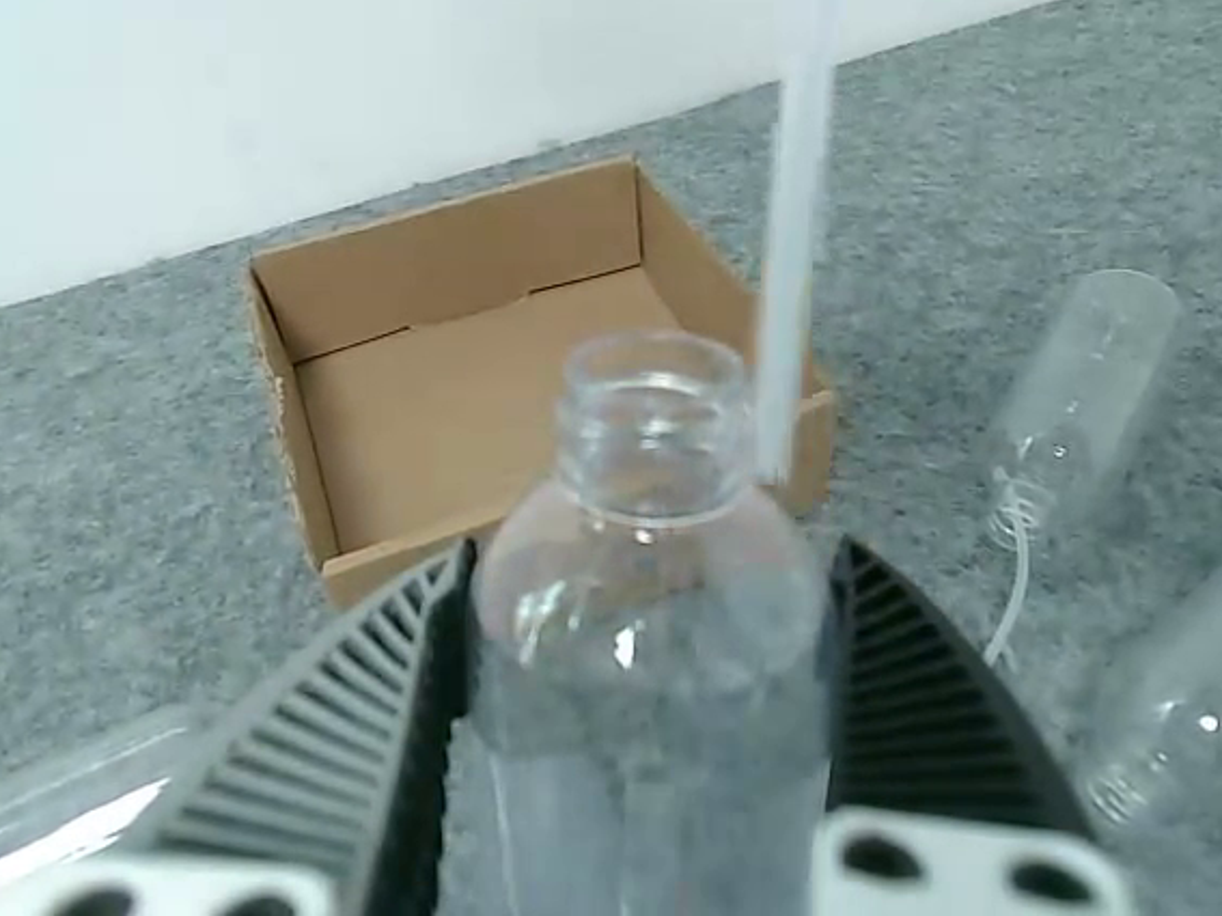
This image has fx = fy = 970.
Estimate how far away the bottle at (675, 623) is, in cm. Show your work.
True span ≈ 4.0 cm
Edge pixels: (479, 623), (832, 623)
Span in the image = 832 - 479 = 353 px
Depth = focal length * true span / span in the image = 970 * 4.0 / 353 = 11.0 cm
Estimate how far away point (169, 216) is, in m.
0.54
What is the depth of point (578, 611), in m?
0.11
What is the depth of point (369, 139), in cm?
55.1
